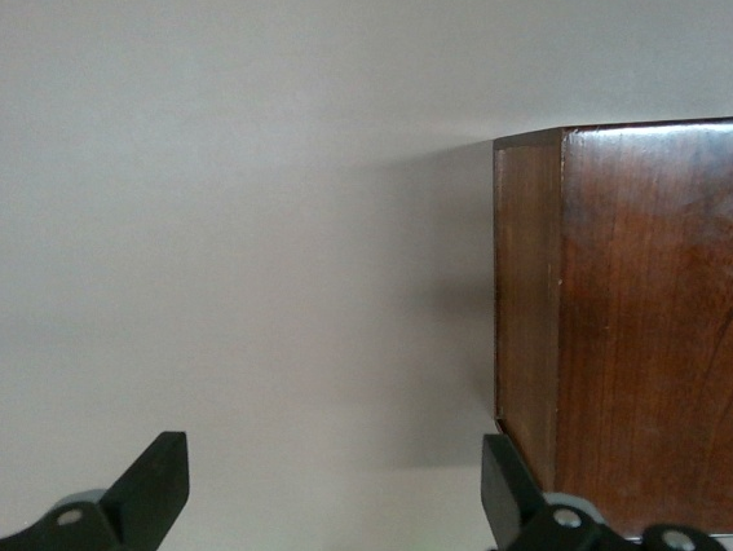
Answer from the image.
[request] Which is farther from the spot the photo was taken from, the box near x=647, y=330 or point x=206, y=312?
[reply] Point x=206, y=312.
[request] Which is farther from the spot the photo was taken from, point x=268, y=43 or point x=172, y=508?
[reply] Point x=268, y=43.
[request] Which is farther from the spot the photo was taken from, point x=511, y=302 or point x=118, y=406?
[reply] Point x=118, y=406.
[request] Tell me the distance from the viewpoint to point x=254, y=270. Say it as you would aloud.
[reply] Sixty centimetres.
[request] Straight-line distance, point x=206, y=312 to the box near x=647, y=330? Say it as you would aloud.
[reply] Forty-seven centimetres.
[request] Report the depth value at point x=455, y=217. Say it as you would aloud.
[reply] Fifty-eight centimetres.
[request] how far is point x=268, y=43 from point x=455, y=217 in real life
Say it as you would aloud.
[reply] Twenty-eight centimetres.
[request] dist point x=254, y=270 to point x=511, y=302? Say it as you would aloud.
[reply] Thirty centimetres.
